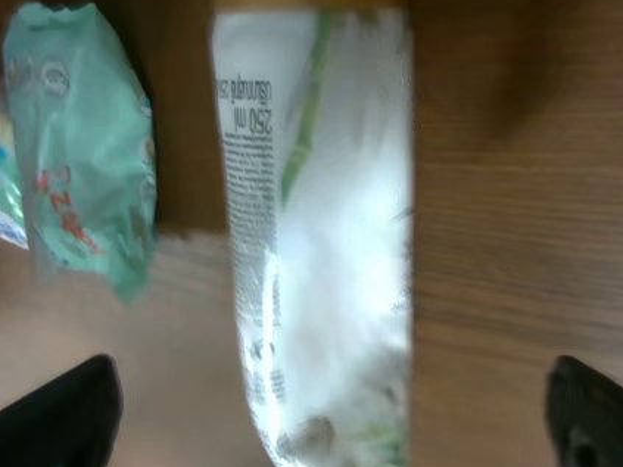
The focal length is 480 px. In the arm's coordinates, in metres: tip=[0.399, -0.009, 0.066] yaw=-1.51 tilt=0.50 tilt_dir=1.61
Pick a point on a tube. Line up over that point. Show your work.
Tube: at (318, 239)
Spot straight below the gripper: (437, 232)
Gap right in the picture ≈ -0.010 m
Gap up in the picture ≈ 0.023 m
Picture right, in the arm's axes = (cos(yaw), sin(yaw)) = (cos(-1.51), sin(-1.51)) = (0.061, -0.998)
Picture up, in the arm's axes = (-sin(yaw), cos(yaw)) = (0.998, 0.061)
Move = gap right × picture right + gap up × picture up = -0.010 × (0.061, -0.998) + 0.023 × (0.998, 0.061) = (0.022, 0.011) m
Target = tip + move = (0.399, -0.009) + (0.022, 0.011) = (0.421, 0.002) m
Distance to move = √(0.022² + 0.011²) = 0.025 m
Lined up before the move (within 0.02 m)? 0.025 ≥ 0.02, so no
